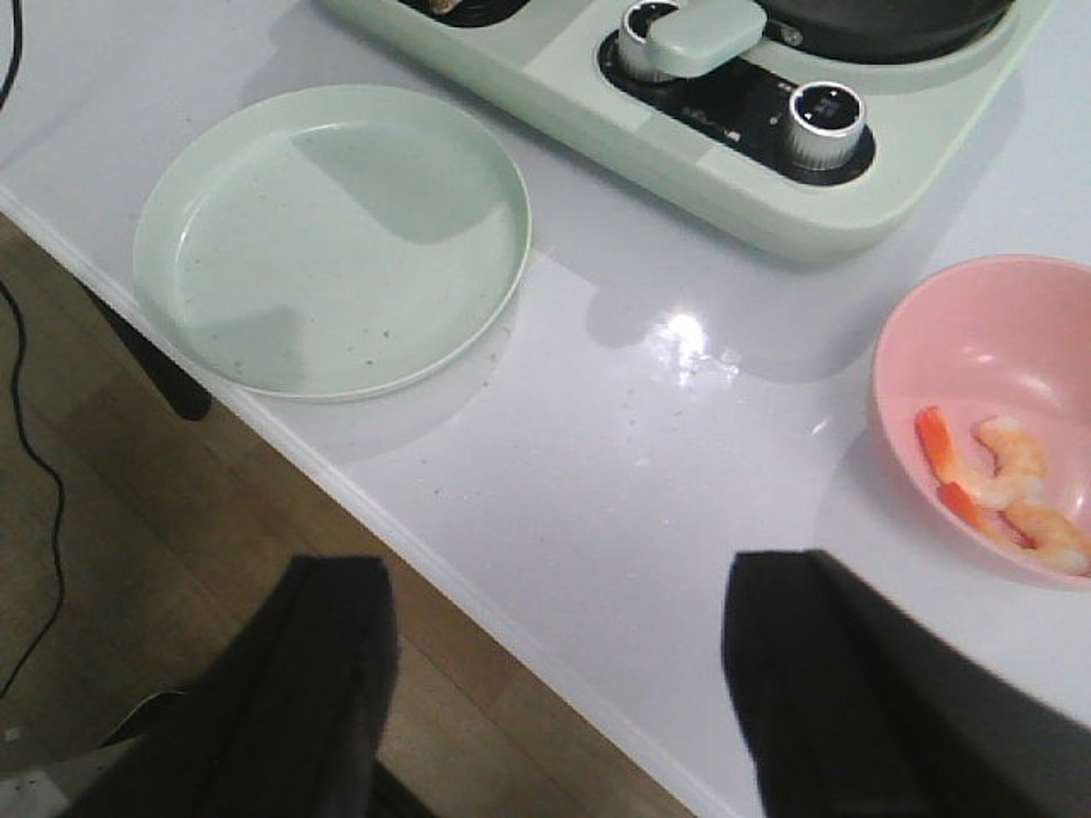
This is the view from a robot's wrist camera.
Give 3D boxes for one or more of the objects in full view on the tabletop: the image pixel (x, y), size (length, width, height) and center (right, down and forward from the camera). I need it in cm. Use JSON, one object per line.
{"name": "light green plate", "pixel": [333, 242], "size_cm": [17.6, 17.2, 1.9], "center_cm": [-10.1, -8.5, 40.8]}

